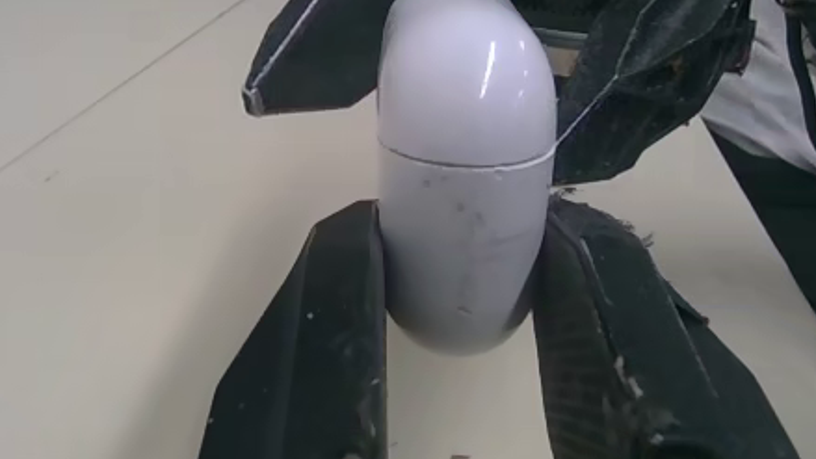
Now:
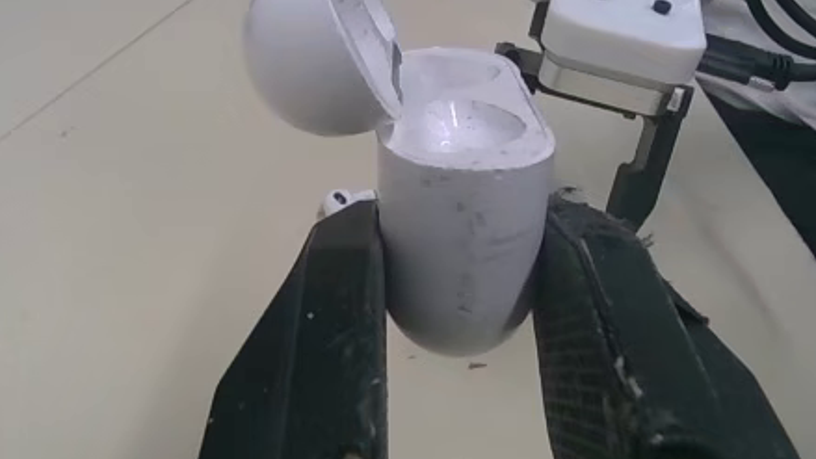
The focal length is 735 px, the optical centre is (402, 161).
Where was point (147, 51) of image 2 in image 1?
[144, 89]
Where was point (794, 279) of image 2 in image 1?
[805, 363]
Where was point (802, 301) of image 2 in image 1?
[812, 390]
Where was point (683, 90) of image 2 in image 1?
moved
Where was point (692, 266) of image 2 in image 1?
hidden
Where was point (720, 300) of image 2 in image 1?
hidden
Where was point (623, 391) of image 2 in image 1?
on the gripper
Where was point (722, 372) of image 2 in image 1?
on the gripper
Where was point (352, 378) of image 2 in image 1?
on the gripper
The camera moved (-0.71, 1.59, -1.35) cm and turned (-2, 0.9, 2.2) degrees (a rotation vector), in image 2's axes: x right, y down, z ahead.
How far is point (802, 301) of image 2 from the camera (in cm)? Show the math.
Match in image 1: (812, 390)
Lens distortion: small
Without the rotation = (812, 390) rotated by (2, -0.9, -2.2) degrees = (801, 345)
Parallax in y = 345 - 301 = 44 px
Pixels from centre = 345 - 161 = 184 px
Depth = (focal length * move down - pixels from centre * move ahead) / parallax = (735 * 1.59 - 184 * (-1.35)) / 44 = (1168.65 - (-248.4)) / 44 = 1417.05 / 44 = 32.2 cm
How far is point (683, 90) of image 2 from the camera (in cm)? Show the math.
Match in image 1: it moved, so can't triangulate
Estimated depth ~ 23.7 cm
